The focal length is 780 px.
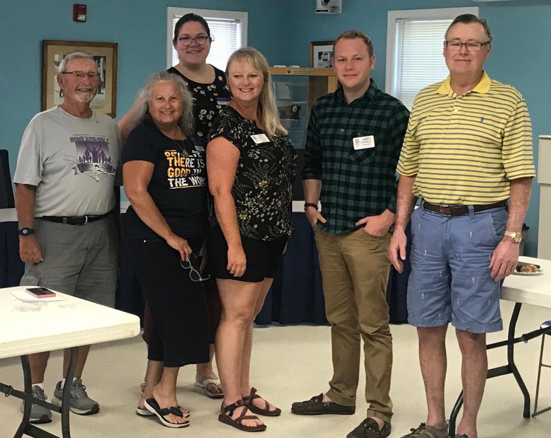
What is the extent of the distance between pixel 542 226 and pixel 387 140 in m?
3.42

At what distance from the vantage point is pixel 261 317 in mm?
4547

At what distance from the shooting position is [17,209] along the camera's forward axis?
302cm

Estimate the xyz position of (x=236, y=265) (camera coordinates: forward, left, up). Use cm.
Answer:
(288, 15, -17)

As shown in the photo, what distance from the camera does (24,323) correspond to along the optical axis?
2.07 m

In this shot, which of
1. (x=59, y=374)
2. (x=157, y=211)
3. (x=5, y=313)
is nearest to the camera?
(x=5, y=313)

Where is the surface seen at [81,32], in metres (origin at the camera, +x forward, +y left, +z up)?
(7.14, 1.78, 1.72)

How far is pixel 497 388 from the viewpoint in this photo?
362cm

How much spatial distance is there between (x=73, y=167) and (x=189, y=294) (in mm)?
669

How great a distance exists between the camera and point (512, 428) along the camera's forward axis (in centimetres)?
315

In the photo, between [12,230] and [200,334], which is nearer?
[200,334]

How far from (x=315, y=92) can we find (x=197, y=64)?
15.0 ft

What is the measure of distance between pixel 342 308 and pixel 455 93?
39.2 inches

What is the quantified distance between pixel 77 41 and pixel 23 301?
5215 mm

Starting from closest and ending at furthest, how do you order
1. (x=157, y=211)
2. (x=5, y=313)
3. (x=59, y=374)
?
1. (x=5, y=313)
2. (x=157, y=211)
3. (x=59, y=374)

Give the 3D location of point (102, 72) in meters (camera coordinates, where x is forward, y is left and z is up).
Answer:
(7.31, 1.63, 1.38)

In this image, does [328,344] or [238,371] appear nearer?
[238,371]

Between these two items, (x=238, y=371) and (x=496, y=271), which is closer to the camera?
(x=496, y=271)

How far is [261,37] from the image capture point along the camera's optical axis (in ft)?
27.4

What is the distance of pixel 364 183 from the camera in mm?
2912

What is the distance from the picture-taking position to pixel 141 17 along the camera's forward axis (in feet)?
24.6

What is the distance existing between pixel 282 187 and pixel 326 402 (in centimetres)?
94

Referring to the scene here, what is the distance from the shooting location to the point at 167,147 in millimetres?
2920
